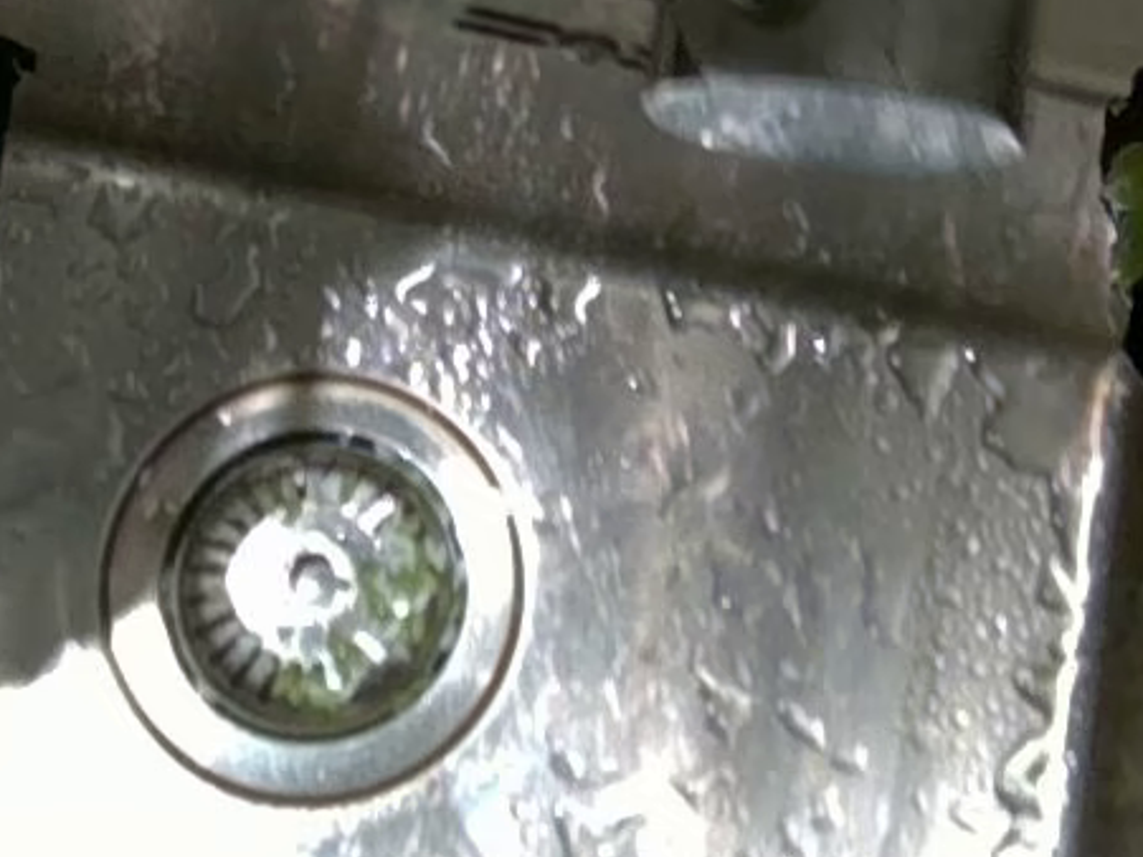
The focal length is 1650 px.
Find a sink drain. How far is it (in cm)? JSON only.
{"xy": [315, 561], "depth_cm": 43.7}
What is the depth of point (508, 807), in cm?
44.3
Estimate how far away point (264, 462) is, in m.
0.434
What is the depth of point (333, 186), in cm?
42.9
